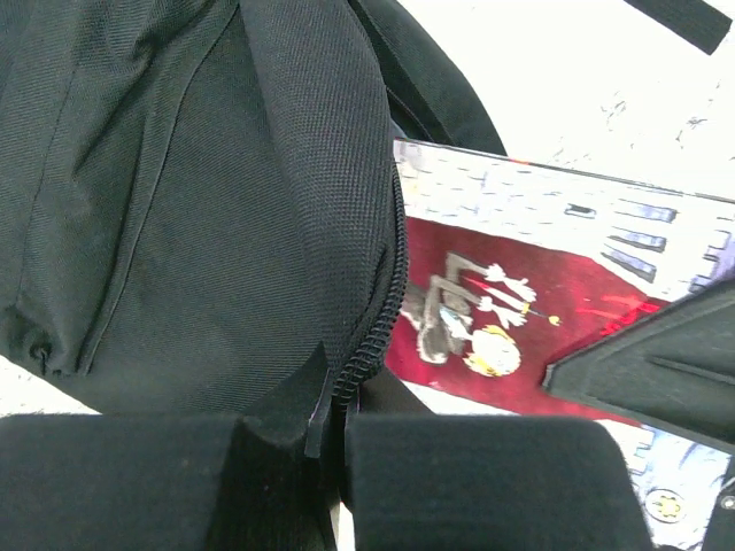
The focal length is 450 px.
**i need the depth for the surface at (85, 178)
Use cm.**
23.0 centimeters

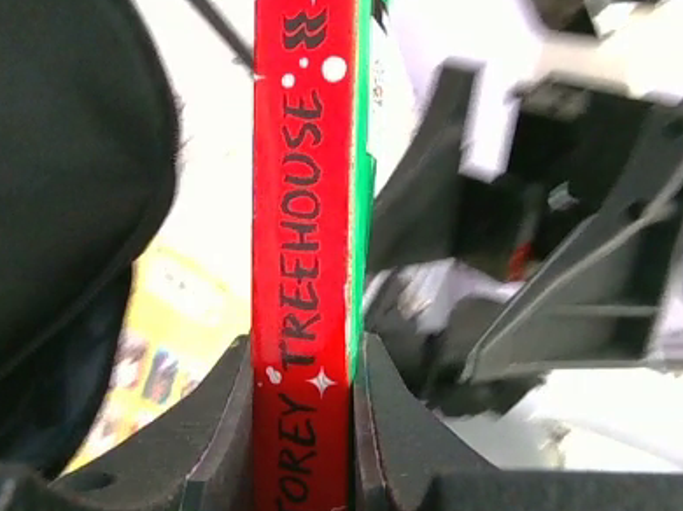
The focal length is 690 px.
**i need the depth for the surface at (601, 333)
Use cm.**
26.6 centimeters

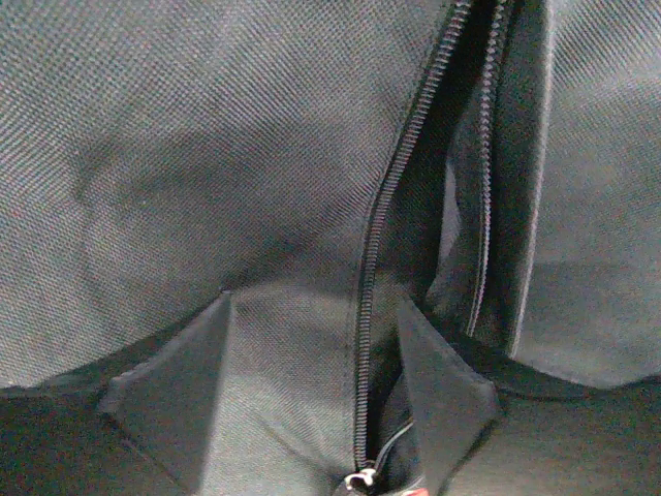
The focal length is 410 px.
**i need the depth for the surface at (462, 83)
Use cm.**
11.1 centimeters

